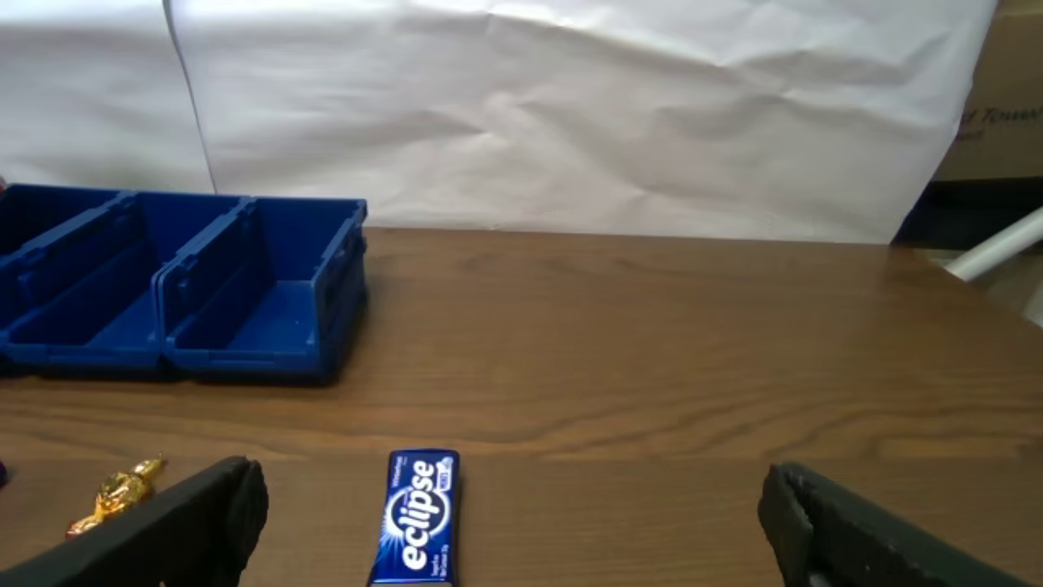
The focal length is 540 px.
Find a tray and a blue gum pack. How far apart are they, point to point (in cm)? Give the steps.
Tray: pixel (181, 302), depth ≈ 34.9 cm
Blue gum pack: pixel (414, 517), depth ≈ 26.0 cm
Offset across the image ≈ 20.0 cm
Depth offset = 34.9 − 26.0 = 8.9 cm
Distance = √(offset across the image² + depth offset²) = √(20.0² + 8.9²) = 21.9 cm
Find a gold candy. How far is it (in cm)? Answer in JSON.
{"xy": [114, 488], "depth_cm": 27.5}
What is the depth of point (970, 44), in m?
0.555
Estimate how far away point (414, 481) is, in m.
0.278
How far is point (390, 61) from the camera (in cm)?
51.1
